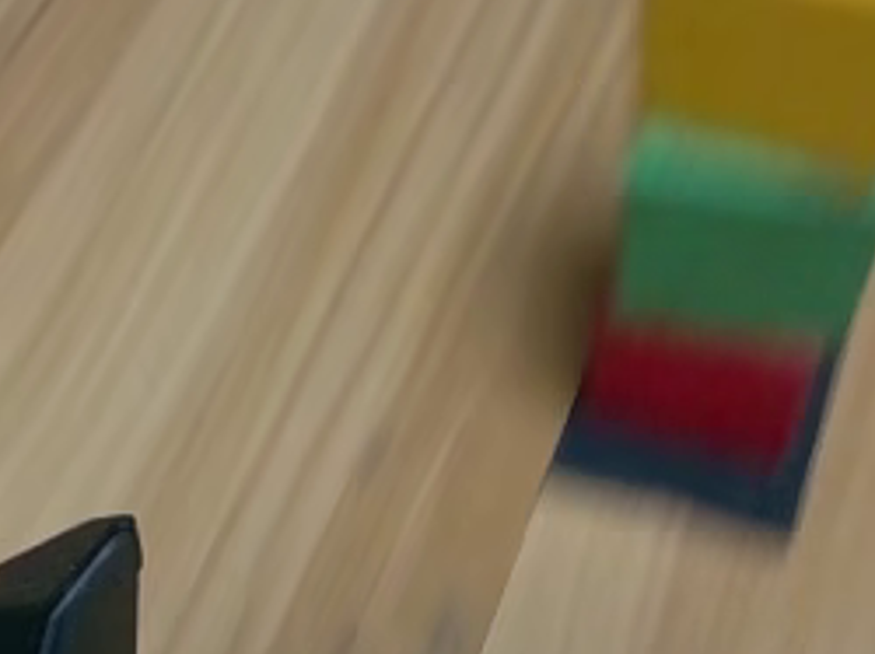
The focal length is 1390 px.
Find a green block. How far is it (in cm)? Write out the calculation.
Location: (743, 232)
Endpoints: (623, 215), (870, 262)
Size in pixels = √((870 − 623)² + (262 − 215)²) = 251 px
Physical size ≈ 4.0 cm
Depth = focal length × physical size / size in pixels = 1390 × 4.0 / 251 = 22.2 cm
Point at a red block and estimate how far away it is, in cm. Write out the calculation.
Location: (719, 396)
Endpoints: (590, 367), (803, 410)
Size in pixels = √((803 − 590)² + (410 − 367)²) = 217 px
Physical size ≈ 4.1 cm
Depth = focal length × physical size / size in pixels = 1390 × 4.1 / 217 = 26.3 cm
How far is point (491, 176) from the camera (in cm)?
31.3
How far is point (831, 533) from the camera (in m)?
0.26
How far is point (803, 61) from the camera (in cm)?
19.5
